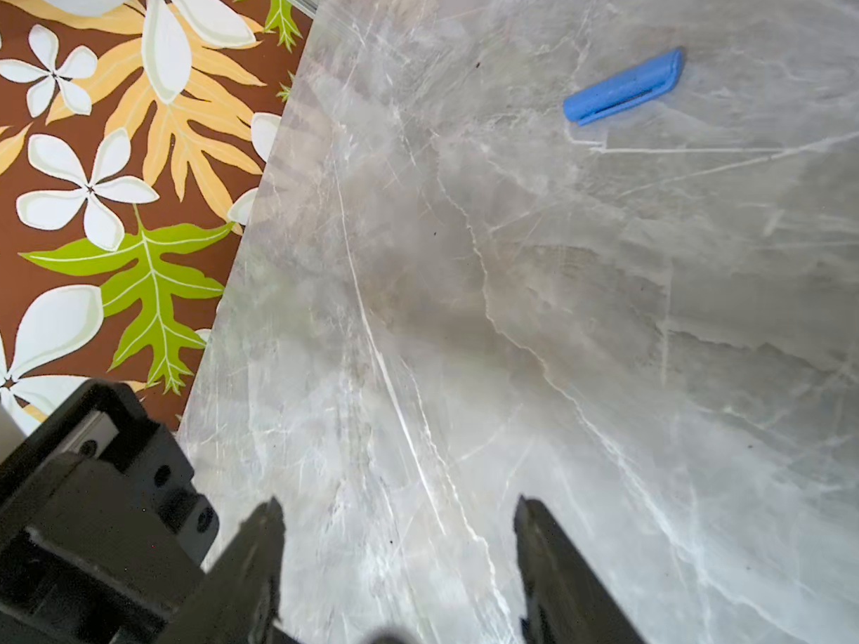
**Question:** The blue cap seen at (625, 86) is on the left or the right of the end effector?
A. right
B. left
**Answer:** A. right

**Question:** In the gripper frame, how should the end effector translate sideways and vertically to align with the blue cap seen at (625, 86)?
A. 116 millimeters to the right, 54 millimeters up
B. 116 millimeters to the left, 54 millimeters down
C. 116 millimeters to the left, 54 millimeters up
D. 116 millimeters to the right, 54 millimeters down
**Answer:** A. 116 millimeters to the right, 54 millimeters up

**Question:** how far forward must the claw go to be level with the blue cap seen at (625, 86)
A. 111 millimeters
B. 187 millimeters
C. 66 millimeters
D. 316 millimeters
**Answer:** B. 187 millimeters

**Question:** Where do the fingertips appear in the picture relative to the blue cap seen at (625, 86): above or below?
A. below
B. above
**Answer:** A. below

